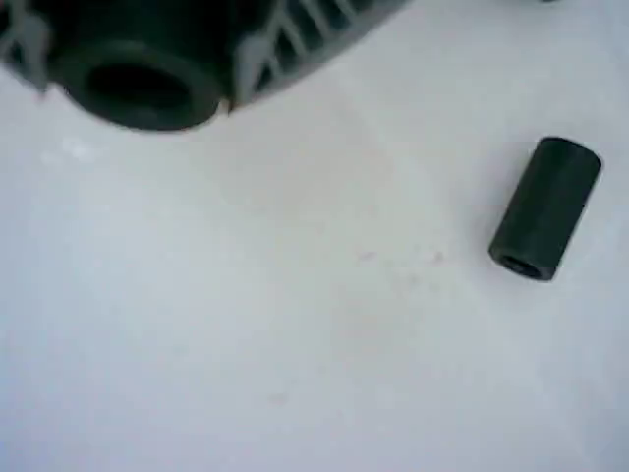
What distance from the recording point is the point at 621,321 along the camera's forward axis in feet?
0.622

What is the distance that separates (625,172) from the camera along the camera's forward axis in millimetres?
191

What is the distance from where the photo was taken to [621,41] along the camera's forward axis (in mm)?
194

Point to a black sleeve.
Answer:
(138,89)

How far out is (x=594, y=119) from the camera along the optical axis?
0.196m
